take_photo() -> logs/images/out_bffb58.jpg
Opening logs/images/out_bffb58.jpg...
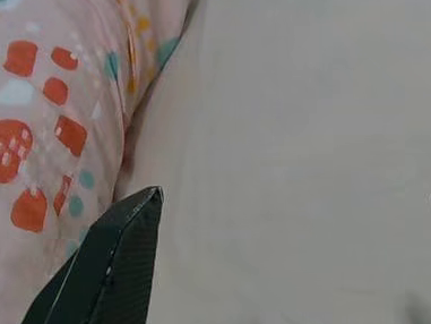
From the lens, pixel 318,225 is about twenty-three centimetres away.
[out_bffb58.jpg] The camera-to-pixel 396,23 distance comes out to thirty centimetres.
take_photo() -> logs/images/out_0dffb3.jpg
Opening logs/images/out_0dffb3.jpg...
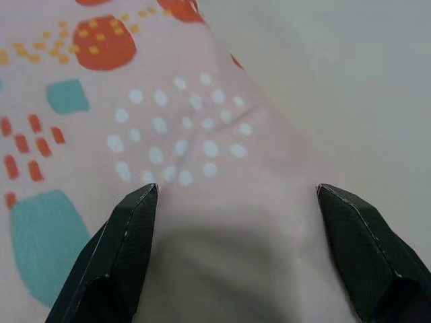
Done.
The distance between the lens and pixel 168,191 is eleven centimetres.
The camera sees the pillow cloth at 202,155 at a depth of eleven centimetres.
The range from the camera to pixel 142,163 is eleven centimetres.
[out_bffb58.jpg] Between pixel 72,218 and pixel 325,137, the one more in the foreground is pixel 325,137.
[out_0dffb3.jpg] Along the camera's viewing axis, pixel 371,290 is seven centimetres out.
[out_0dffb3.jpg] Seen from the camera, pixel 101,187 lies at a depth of ten centimetres.
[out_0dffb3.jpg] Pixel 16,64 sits twelve centimetres from the camera.
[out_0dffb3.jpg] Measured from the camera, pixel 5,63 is eleven centimetres away.
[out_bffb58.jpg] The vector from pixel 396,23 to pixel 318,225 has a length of sixteen centimetres.
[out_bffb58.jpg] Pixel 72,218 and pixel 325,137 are seventeen centimetres apart.
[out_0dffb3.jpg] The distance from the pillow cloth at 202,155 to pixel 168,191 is two centimetres.
